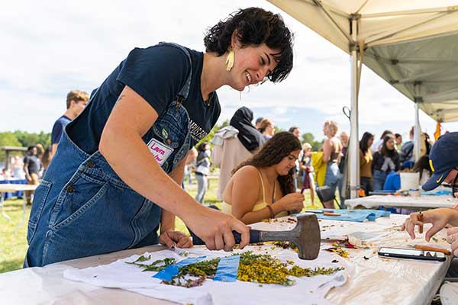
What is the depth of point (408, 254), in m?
1.209
